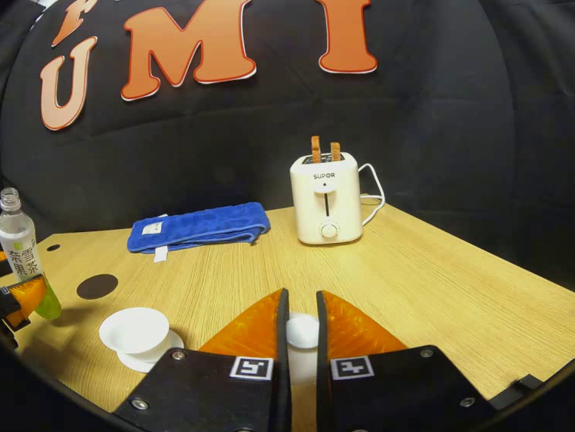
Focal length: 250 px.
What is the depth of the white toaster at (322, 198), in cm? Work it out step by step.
True size ~ 12.2 cm
Edges: (293, 201), (359, 195)
Size in the image = sqrt((359 - 293)**2 + (201 - 195)**2) = 66 px
Distance from the camera = focal length * true size / size in the image = 250 * 12.2 / 66 = 46.2 cm
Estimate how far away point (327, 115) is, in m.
0.65
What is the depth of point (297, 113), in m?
0.63
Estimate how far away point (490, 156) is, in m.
0.54
